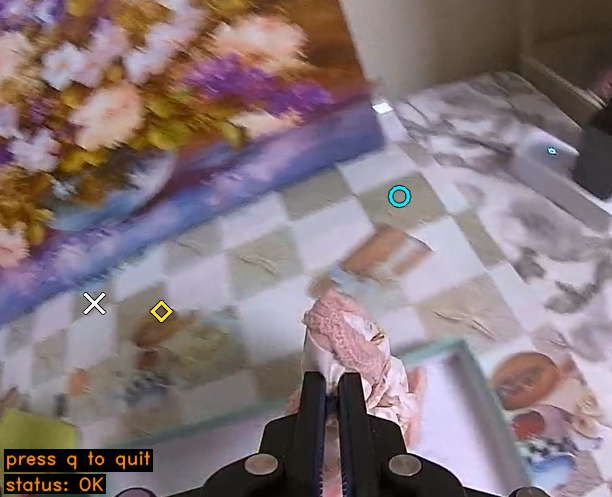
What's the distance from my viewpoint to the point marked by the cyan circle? 371 mm
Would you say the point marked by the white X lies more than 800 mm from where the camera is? no
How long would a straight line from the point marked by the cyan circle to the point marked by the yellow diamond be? 247 mm
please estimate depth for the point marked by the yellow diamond 372 mm
